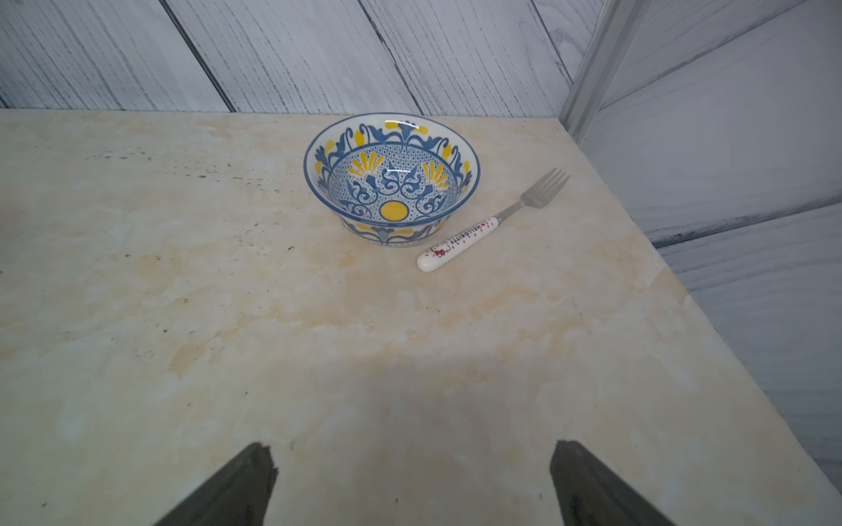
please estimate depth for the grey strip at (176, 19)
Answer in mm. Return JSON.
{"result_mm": 290}
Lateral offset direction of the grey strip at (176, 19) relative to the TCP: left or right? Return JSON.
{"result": "left"}
